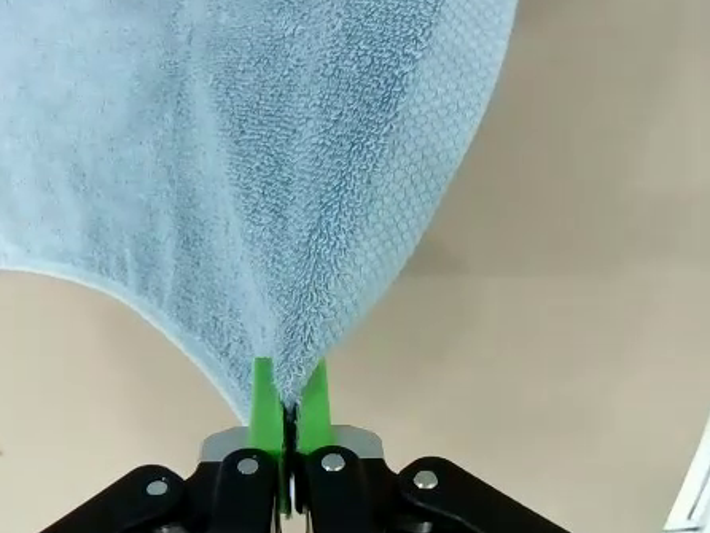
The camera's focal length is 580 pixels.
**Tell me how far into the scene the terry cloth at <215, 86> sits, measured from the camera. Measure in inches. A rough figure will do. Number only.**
9

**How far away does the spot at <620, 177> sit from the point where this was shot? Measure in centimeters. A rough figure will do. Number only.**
25

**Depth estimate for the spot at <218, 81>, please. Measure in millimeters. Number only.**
235

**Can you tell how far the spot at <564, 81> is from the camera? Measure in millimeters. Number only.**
237

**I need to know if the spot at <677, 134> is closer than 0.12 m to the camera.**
no

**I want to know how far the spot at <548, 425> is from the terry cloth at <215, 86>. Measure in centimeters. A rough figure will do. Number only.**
24

